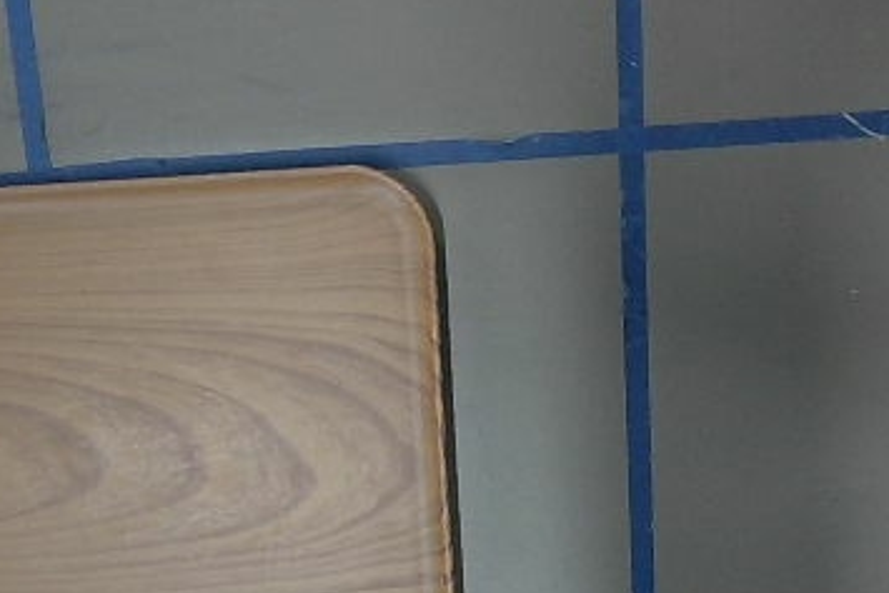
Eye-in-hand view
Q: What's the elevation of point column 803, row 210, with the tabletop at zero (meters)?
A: Approx. 0.000m.
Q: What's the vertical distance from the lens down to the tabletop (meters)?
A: Approx. 0.483m.
